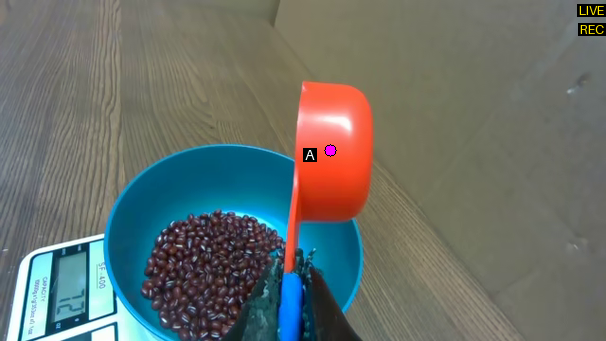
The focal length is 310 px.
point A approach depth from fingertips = 3.4 cm.
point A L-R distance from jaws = Right 1.1 cm.
